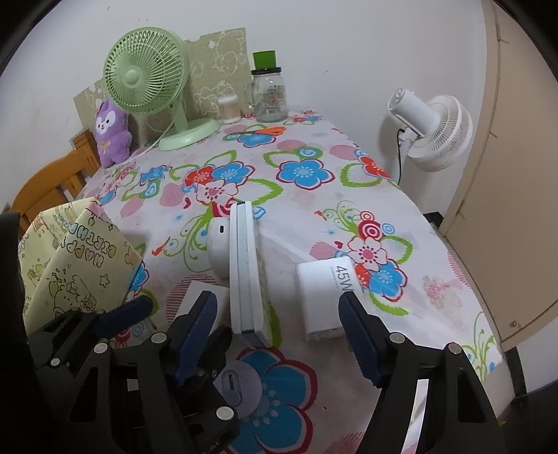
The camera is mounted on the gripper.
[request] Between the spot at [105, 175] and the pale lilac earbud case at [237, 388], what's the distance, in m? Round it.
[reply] ~0.61 meters
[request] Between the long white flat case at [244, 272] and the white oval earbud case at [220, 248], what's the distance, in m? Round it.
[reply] ~0.03 meters
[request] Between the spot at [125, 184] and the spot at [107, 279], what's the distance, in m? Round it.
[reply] ~0.30 meters
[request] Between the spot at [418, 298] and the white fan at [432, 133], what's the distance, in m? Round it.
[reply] ~0.58 meters
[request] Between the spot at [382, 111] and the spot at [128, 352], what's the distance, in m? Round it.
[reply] ~0.85 meters
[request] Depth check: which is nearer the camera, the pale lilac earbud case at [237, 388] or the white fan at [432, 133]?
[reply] The pale lilac earbud case, it seems.
